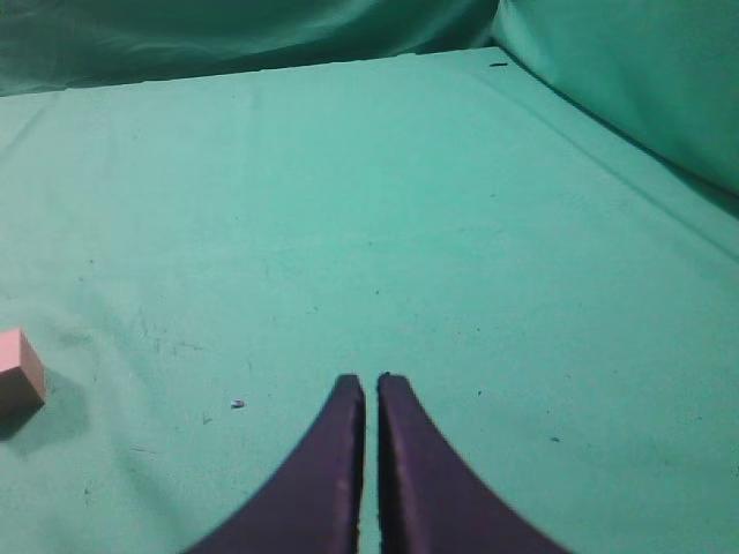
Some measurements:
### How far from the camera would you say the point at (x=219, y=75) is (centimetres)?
Maybe 66.8 cm.

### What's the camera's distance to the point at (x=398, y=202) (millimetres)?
Maybe 423 mm.

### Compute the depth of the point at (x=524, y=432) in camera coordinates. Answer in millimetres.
Approximately 261 mm.

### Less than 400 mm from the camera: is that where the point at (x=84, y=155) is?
No.

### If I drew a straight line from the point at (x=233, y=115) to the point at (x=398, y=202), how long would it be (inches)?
Close to 9.6 in.

